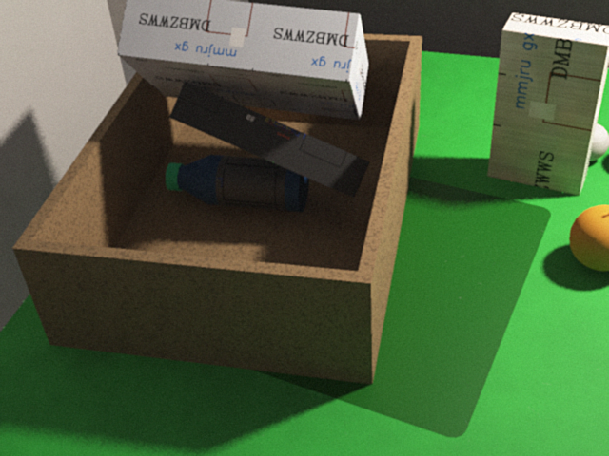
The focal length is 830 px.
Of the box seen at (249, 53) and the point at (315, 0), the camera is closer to the box seen at (249, 53).
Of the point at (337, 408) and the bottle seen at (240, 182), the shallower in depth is the point at (337, 408).
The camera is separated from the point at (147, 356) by 745 millimetres.
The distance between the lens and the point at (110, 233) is 845 millimetres.
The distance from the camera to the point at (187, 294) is 679 millimetres.
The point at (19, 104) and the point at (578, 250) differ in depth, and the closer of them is the point at (578, 250).
